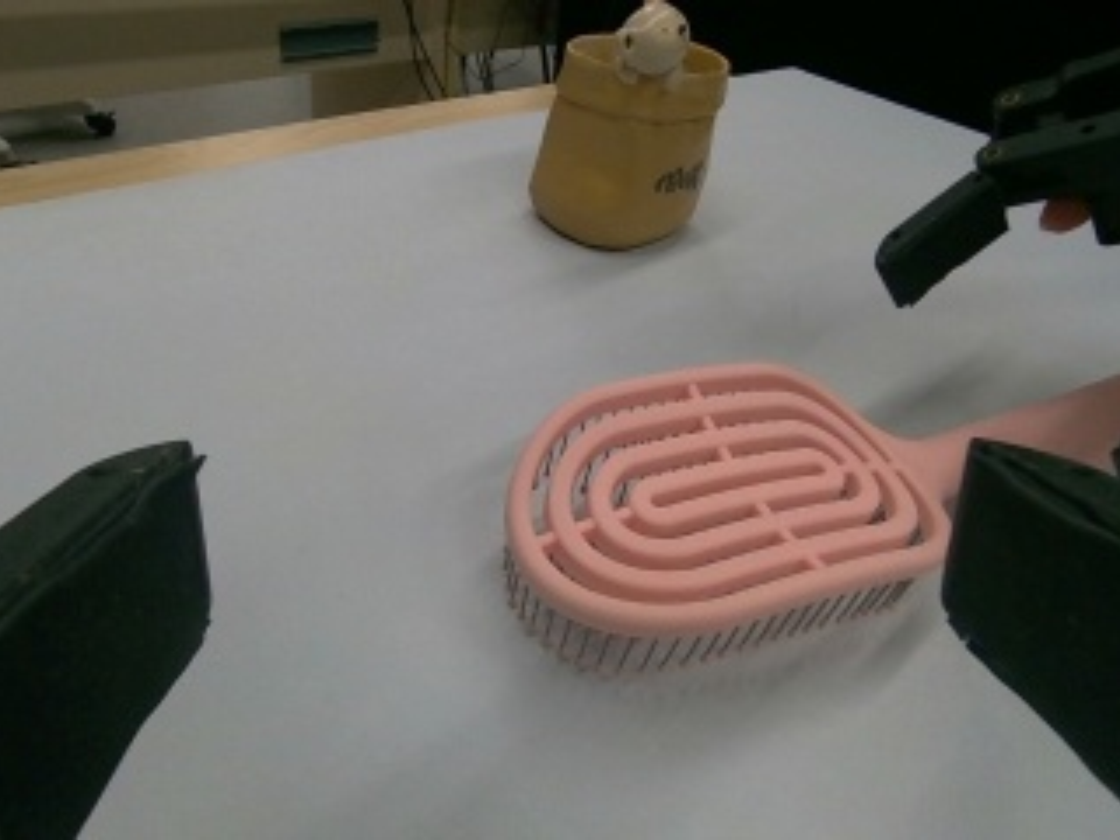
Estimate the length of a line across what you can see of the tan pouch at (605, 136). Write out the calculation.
True span ≈ 7.6 cm
Edges: (548, 123), (708, 161)
Span in the image = √((708 − 548)² + (161 − 123)²) = 164 px
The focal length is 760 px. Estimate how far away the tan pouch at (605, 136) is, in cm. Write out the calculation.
Distance = focal length × true span / span in the image = 760 × 7.6 / 164 = 35.2 cm
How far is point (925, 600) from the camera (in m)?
0.209
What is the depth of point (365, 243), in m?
0.340
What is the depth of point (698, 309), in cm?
32.1
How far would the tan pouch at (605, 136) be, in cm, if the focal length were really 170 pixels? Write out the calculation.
Distance = focal length × true span / span in the image = 170 × 7.6 / 164 = 7.9 cm
